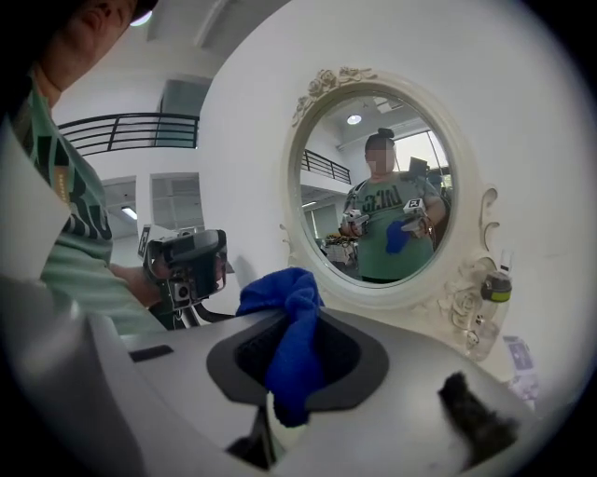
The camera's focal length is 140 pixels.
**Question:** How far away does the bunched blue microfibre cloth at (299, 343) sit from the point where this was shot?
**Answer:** 0.080 m.

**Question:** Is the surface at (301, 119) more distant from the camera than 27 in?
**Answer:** No.

